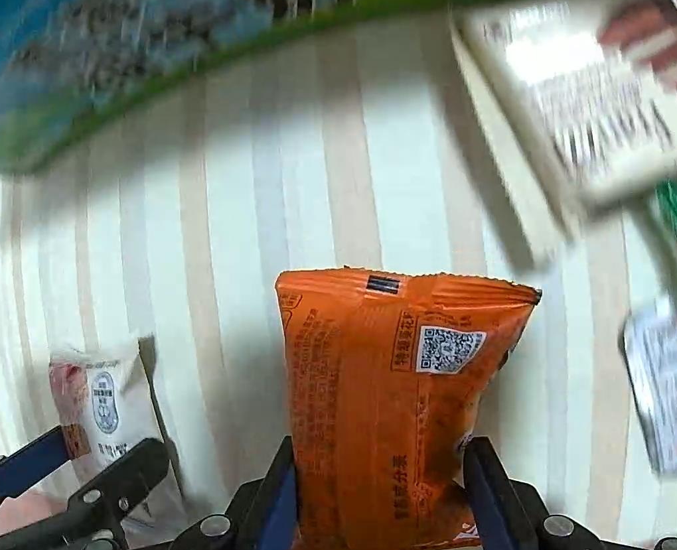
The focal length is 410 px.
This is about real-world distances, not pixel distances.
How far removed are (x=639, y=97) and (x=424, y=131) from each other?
0.083 meters

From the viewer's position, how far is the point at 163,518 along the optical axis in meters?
0.182

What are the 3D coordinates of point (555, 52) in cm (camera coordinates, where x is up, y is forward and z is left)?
(8.1, 11.2, -7.0)

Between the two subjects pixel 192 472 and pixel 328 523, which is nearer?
pixel 328 523

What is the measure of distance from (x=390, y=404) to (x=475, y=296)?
0.033m

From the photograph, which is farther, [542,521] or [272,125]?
[272,125]

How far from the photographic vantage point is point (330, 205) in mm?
165

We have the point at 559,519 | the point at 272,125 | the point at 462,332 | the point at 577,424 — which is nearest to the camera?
the point at 559,519

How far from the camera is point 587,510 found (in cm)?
12.5

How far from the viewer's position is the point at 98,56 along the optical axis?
0.143m

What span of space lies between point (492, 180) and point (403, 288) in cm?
7.4

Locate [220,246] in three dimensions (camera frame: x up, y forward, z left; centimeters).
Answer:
(1.4, 18.0, 5.3)

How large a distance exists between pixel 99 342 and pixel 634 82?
273 millimetres

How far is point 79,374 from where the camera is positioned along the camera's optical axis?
0.647 ft

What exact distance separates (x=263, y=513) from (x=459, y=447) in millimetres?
53

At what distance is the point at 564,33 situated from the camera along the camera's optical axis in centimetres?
10.9

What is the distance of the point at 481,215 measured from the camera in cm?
14.7

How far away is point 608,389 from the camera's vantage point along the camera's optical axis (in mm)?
125

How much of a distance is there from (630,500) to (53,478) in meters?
0.357

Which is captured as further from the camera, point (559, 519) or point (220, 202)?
point (220, 202)

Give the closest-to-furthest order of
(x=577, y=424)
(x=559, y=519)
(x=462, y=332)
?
1. (x=559, y=519)
2. (x=462, y=332)
3. (x=577, y=424)

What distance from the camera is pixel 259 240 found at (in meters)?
0.174

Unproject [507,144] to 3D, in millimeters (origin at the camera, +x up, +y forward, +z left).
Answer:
(52, 142, -62)
